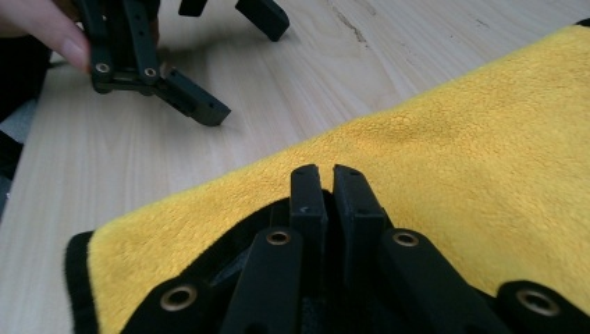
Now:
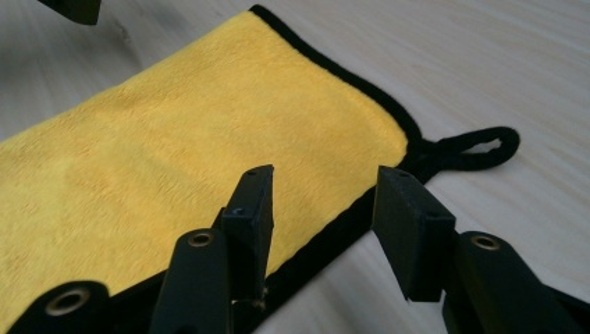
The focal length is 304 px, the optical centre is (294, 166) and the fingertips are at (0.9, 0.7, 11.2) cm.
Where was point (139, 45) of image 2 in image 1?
[381, 52]
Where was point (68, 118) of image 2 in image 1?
[331, 141]
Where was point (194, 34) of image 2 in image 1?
[452, 45]
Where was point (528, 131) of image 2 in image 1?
out of view
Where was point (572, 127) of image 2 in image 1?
out of view
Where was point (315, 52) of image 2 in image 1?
out of view
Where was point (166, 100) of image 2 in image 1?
[457, 140]
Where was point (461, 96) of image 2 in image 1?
out of view
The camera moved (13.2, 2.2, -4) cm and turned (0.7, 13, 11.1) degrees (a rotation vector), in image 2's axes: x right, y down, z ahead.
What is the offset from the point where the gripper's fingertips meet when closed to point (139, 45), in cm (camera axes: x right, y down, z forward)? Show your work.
Match in image 1: (381, 52)
Lens distortion: small
With the camera's turn undone = (381, 52) rotated by (-0.7, -13, -11.1) degrees = (288, 52)
Shift in x = 288 - 139 = 149 px
Pixels from centre = 288 - 294 = -6 px
Depth = (focal length * move right - pixels from centre * move ahead) / shift = (304 * 13.2 - (-6) * (-4)) / 149 = (4012.8 - 24) / 149 = 3988.8 / 149 = 26.8 cm
Right of the camera ≈ -13.8 cm
Down from the camera ≈ -10.8 cm
Offset = (right, down, depth) - fingertips = (-13.8, -10.8, 26.8) - (0.9, 0.7, 11.2) = (-14.7, -11.5, 15.6) cm
Is that point where the fingertips would close? no
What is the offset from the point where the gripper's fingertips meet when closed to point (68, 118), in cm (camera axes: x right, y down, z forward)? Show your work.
Match in image 1: (331, 141)
Lens distortion: small
With the camera's turn undone = (331, 141) rotated by (-0.7, -13, -11.1) degrees = (257, 145)
Shift in x = 257 - 68 = 189 px
Pixels from centre = 257 - 294 = -37 px
Depth = (focal length * move right - pixels from centre * move ahead) / shift = (304 * 13.2 - (-37) * (-4)) / 189 = (4012.8 - 148) / 189 = 3864.8 / 189 = 20.4 cm
Right of the camera = (x - centre x) * depth / focal length = (68 - 294) * 20.4 / 304 = -15.2 cm
Down from the camera = (y - centre y) * depth / focal length = (118 - 166) * 20.4 / 304 = -3.2 cm
Offset = (right, down, depth) - fingertips = (-15.2, -3.2, 20.4) - (0.9, 0.7, 11.2) = (-16.1, -3.9, 9.2) cm
Is that point where the fingertips would close? no
